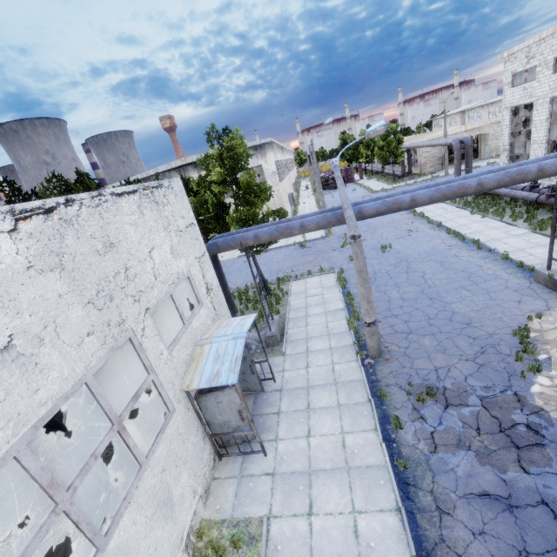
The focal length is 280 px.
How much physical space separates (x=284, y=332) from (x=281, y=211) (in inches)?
278

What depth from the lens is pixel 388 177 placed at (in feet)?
162

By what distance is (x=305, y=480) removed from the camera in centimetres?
725

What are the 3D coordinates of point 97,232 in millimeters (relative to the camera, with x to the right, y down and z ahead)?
(-3645, -918, 5594)

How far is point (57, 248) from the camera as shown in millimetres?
4680

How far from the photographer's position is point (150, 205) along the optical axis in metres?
7.64

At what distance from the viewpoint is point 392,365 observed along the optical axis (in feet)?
33.0

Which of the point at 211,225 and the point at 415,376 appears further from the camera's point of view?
the point at 211,225

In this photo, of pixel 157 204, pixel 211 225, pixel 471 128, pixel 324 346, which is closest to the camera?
pixel 157 204

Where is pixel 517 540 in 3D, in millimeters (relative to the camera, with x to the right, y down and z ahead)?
(4550, 4998, 5305)

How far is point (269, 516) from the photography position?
6.72m

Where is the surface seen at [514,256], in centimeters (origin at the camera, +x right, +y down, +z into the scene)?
(1261, -118, 1486)

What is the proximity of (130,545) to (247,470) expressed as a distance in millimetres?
3539

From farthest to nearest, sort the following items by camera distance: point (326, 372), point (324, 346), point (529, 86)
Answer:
point (529, 86), point (324, 346), point (326, 372)

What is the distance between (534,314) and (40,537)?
570 inches

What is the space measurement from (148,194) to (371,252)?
1653cm

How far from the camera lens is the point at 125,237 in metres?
6.39

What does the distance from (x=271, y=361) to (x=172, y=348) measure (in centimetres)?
556

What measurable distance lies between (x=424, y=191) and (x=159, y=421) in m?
12.8

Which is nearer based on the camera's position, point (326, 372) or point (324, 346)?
point (326, 372)

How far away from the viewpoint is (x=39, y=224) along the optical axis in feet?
14.7

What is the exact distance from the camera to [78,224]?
17.1ft

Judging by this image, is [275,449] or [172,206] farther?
[172,206]
